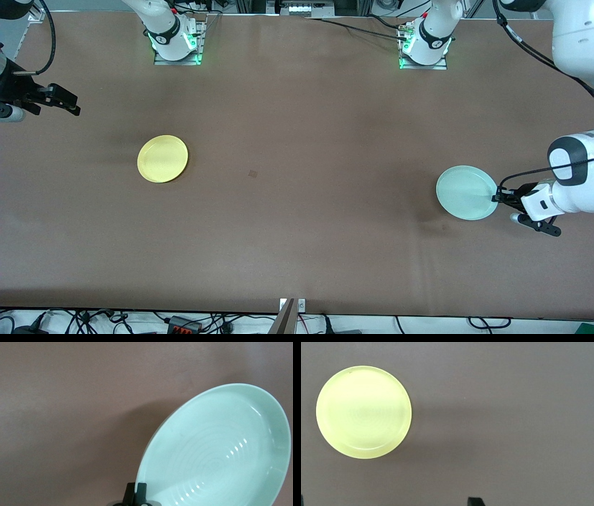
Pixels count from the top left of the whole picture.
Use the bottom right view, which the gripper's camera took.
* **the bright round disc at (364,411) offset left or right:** 2.7 in to the left
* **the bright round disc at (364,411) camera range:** 21.9 in
